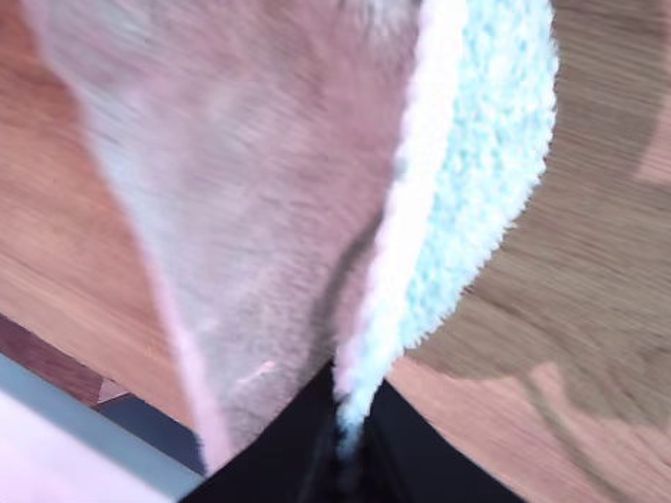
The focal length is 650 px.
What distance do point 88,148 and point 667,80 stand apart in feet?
0.63

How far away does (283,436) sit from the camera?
0.320ft

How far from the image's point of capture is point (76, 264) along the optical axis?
0.835ft

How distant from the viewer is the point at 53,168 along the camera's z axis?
0.825 ft

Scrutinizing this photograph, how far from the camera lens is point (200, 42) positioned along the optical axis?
22.6cm

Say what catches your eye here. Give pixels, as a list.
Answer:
- towel (270, 112)

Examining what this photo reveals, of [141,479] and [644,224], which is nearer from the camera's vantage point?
[644,224]

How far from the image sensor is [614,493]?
185 mm

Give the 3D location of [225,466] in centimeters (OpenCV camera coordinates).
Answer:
(-1.5, 2.9, 8.9)

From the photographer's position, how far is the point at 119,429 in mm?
278

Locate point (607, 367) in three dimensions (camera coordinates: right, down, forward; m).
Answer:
(0.075, 0.032, 0.181)

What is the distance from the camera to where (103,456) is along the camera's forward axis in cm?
26.5

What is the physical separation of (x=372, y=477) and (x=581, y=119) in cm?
11.7

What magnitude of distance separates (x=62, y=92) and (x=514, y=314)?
0.595 ft

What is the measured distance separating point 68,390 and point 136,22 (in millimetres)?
161

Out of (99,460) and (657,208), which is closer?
(657,208)

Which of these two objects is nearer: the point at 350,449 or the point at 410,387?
the point at 350,449

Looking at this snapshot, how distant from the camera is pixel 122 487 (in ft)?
0.85
